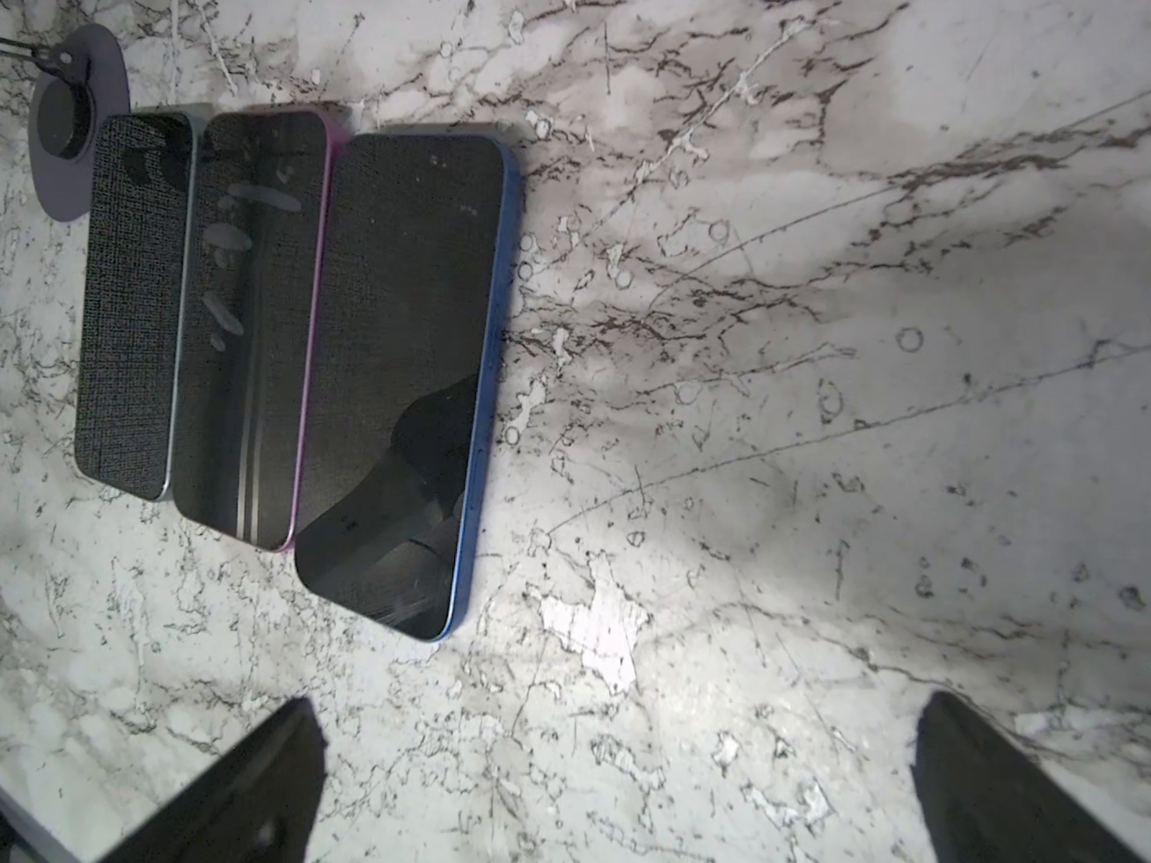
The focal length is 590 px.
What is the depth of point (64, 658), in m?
0.28
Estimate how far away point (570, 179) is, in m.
0.17
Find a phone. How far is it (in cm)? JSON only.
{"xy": [425, 209], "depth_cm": 18.2}
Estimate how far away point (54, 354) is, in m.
0.29
